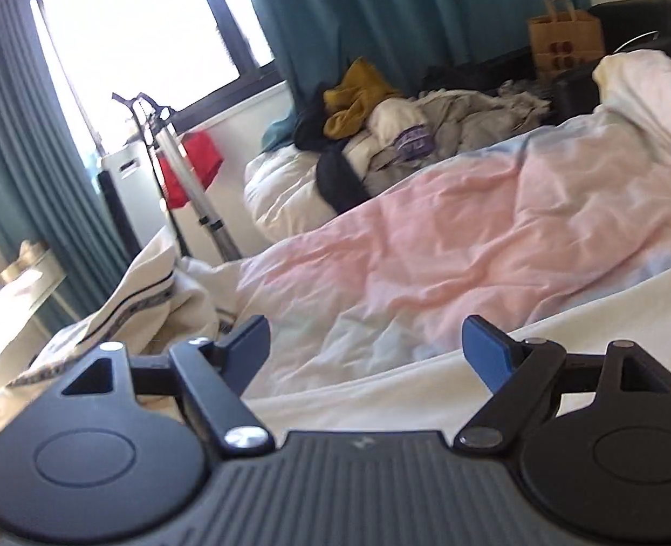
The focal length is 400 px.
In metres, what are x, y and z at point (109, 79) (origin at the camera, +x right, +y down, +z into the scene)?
(-1.076, -0.858, 1.501)

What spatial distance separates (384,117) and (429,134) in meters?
0.134

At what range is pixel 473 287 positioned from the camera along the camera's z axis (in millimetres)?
387

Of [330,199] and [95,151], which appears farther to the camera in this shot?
[95,151]

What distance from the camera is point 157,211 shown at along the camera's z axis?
1.176 metres

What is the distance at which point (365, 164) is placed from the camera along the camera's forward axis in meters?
1.074

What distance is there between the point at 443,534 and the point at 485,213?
17.83 inches

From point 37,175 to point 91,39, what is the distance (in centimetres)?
68.5

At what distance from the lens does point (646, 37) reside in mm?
763

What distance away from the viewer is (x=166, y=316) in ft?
1.438

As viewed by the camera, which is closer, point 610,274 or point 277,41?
point 610,274

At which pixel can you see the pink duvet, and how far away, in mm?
(494, 243), 395 mm

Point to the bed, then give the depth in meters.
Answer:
[467, 259], 0.410 meters

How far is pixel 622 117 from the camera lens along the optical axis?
1.532 ft

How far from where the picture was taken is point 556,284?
12.80 inches

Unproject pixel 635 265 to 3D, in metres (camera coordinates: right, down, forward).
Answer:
(0.278, 0.001, 0.301)

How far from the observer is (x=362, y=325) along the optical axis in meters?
0.420

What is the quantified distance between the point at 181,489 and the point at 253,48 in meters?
1.789

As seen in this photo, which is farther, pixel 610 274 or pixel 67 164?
pixel 67 164
